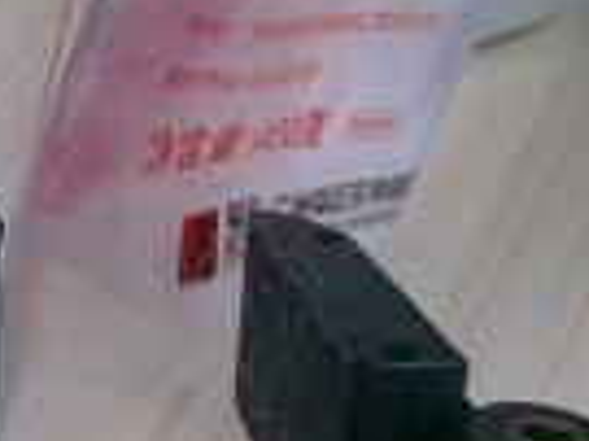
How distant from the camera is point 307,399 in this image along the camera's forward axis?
9.2 cm

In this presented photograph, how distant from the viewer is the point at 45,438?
18.8 cm

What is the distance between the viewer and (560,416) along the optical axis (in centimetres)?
8.3

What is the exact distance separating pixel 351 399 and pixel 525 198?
0.181 metres

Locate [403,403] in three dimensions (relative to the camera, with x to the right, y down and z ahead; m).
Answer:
(0.009, 0.016, 0.083)

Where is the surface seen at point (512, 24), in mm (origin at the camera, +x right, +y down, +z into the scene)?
(56, -52, 280)

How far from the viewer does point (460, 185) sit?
9.97 inches

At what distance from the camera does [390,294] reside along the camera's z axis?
0.315ft

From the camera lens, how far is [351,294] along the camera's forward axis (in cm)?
9.5

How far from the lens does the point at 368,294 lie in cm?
9.6

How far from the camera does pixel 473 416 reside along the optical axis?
0.082 m

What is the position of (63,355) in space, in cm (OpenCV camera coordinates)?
(-4.9, 2.9, 19.6)

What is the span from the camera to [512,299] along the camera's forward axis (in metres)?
0.236
